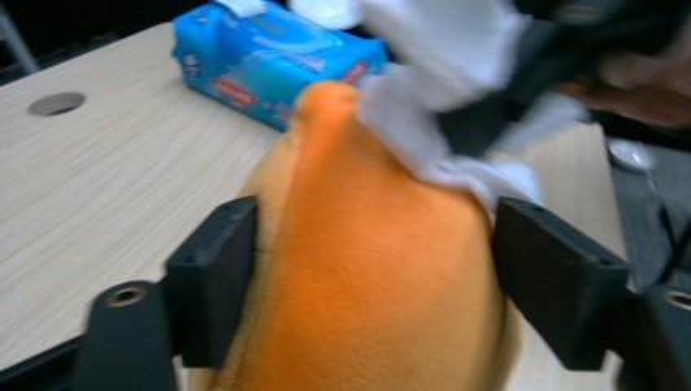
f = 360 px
Operator: Estimate the distance between the camera and the spot at column 365, row 170. In mm, please.
Robot: About 94 millimetres
Operator: Estimate the distance between the camera and the spot at column 295, row 48. In mm, please.
Robot: About 308 millimetres
Operator: Range to the spot at column 395, row 360 (mm)?
Robot: About 74 millimetres
Operator: Work out how far the spot at column 395, row 360 is from the spot at column 488, row 127. In mm, please.
Robot: About 64 millimetres
